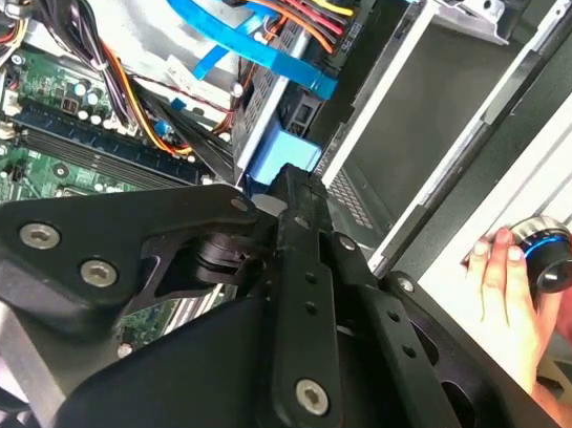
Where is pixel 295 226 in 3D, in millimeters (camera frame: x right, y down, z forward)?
(3, 4, 125)

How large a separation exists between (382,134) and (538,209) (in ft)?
0.793

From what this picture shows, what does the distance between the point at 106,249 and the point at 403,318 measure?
0.218 feet

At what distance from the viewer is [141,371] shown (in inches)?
2.47

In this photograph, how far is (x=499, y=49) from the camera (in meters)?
0.196

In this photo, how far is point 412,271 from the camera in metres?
0.209

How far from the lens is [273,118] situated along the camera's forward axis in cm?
18.8

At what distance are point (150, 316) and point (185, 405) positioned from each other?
35.4 centimetres

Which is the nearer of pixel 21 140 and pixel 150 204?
pixel 150 204

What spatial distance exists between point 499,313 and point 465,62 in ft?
1.029

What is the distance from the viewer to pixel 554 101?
17.1 cm

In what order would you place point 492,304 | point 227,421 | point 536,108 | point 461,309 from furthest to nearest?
point 461,309
point 492,304
point 536,108
point 227,421

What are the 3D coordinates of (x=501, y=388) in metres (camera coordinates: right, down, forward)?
(0.048, 0.039, 0.094)

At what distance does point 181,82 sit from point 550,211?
15.19 inches

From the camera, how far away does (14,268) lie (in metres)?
0.064

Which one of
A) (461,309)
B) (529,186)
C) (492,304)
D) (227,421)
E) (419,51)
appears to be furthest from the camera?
(461,309)

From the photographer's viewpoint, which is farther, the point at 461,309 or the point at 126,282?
the point at 461,309

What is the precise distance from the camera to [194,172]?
12.74 inches

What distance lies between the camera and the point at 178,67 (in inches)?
9.99

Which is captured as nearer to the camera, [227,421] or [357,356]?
[227,421]

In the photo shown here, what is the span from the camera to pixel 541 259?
408 millimetres

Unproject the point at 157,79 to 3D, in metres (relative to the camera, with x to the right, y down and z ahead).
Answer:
(-0.097, -0.102, 0.311)

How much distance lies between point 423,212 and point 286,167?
0.246 ft
